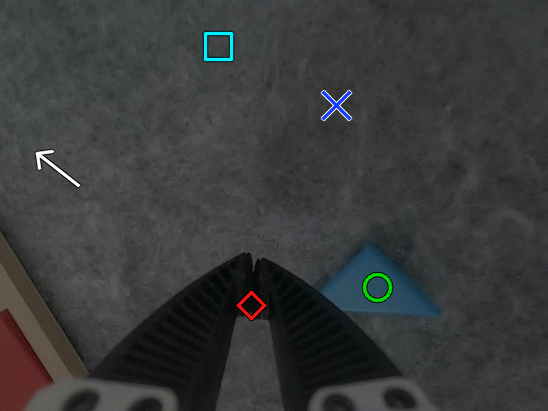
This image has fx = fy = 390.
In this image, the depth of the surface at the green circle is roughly 0.138 meters.
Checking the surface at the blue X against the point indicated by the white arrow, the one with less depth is the surface at the blue X.
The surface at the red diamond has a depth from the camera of 0.118 meters.
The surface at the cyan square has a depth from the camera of 0.145 meters.
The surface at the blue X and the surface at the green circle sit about 0.067 meters from each other.
